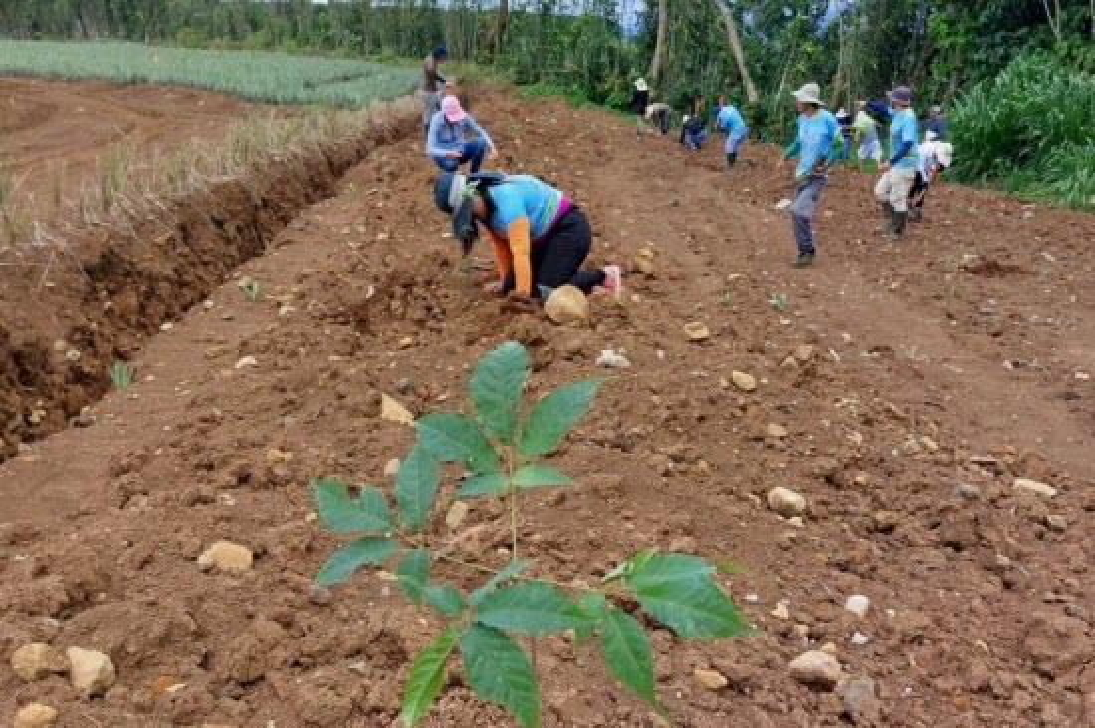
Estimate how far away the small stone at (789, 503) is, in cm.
324.6
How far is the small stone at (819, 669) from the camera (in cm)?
236.3
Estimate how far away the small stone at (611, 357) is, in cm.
425.0
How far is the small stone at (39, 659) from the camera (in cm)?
214.6
